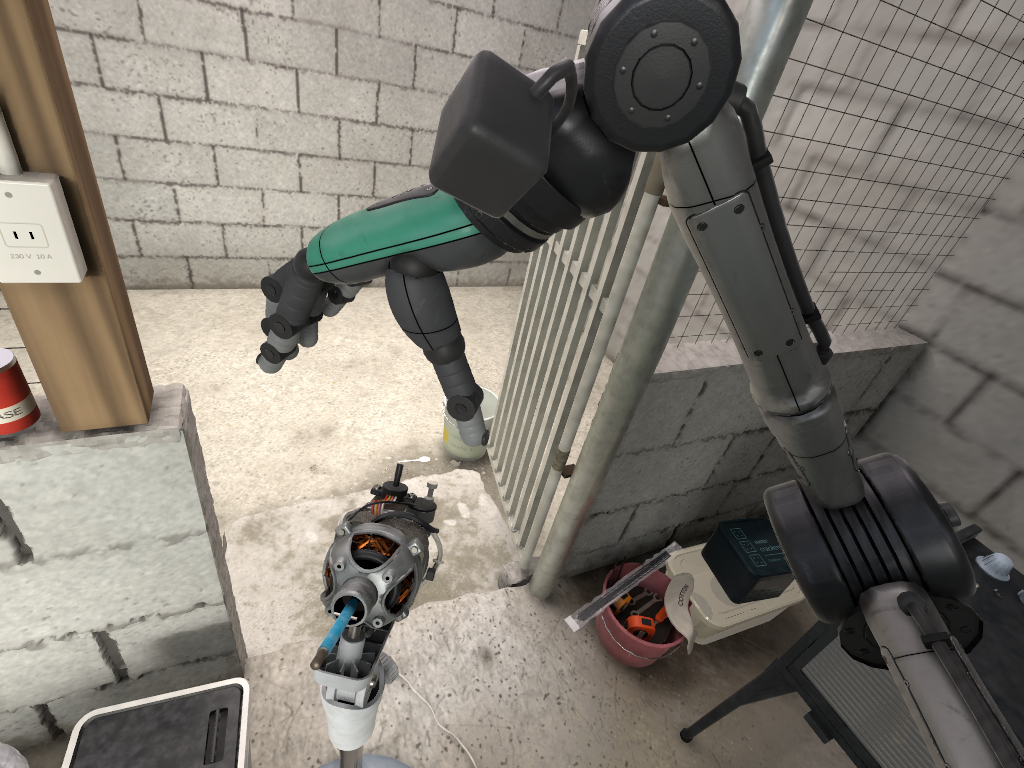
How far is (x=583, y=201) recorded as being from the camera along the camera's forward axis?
19.7cm

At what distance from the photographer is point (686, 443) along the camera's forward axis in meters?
1.402

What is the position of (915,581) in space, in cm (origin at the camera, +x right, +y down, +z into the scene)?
(23.5, 11.5, 28.8)

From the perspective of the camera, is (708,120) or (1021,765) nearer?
(708,120)

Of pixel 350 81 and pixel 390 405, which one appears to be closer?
pixel 390 405

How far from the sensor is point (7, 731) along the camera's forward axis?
3.189 feet

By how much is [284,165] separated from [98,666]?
2.580 m

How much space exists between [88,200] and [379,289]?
293.3 centimetres

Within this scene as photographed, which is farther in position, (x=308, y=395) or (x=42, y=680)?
(x=308, y=395)

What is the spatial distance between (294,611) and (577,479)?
0.933 m

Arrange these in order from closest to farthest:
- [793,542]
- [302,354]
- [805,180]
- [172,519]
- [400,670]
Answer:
[793,542]
[172,519]
[400,670]
[805,180]
[302,354]

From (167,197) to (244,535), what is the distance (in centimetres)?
204.9

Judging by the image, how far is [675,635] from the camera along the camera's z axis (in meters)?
1.417

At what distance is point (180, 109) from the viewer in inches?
96.50

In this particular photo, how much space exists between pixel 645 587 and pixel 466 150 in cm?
164.1

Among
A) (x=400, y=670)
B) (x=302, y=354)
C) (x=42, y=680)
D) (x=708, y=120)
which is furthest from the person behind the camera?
(x=302, y=354)

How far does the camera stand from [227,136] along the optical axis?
259.3cm

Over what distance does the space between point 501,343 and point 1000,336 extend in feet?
7.438

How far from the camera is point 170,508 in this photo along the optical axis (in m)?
0.820

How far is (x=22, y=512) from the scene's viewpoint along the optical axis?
0.718 metres

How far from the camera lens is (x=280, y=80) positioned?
8.354ft

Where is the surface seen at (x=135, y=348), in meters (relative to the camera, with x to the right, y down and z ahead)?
(-0.530, -0.050, 0.695)

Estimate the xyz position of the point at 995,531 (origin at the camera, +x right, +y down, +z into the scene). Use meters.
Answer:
(1.543, 0.471, 1.577)
